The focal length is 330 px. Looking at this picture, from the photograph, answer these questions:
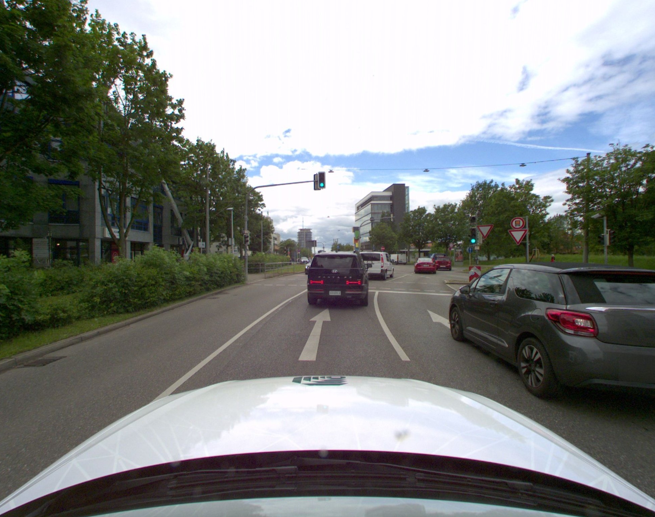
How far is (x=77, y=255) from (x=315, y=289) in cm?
2372

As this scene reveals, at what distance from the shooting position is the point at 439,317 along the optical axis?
8.34 meters

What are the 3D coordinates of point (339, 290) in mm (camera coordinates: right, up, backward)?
(303, -902, -9349)

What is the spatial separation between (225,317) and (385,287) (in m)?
9.90

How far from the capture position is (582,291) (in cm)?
336

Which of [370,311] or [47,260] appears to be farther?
[47,260]

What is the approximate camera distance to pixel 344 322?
7563mm

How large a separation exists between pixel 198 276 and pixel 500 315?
11.1 m

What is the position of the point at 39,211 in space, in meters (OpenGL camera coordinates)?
(-10.65, 1.72, -11.54)

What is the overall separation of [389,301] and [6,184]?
1340 centimetres

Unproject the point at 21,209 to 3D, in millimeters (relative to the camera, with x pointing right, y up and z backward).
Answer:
(-12277, 1932, -12474)

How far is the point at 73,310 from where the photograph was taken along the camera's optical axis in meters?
7.11

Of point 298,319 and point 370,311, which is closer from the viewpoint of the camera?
point 298,319

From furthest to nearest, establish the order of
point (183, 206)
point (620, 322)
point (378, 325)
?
point (183, 206) → point (378, 325) → point (620, 322)

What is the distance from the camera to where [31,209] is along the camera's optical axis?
11.3 meters

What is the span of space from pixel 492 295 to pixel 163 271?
9.49 metres

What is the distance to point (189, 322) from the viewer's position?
7996 mm

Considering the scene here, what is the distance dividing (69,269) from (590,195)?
35.9 meters

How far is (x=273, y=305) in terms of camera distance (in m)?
10.3

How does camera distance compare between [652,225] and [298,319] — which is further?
[652,225]

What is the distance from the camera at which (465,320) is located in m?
5.64

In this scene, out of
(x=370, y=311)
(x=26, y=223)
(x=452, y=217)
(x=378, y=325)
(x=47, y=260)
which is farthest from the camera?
(x=452, y=217)

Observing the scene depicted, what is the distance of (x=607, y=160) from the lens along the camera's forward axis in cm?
2740
